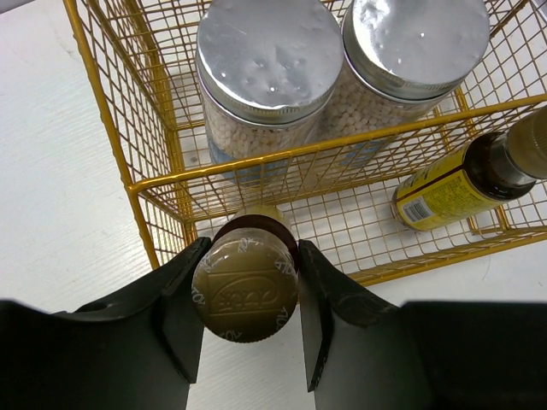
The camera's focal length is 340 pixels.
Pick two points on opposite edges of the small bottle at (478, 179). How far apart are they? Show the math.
Physical span ≈ 3.7 cm
Endpoints: (464, 147), (491, 208)
Span in pixels = sqrt((491 - 464)^2 + (208 - 147)^2) = 67 px
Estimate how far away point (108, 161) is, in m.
0.304
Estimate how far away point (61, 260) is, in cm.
28.9
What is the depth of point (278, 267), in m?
0.091
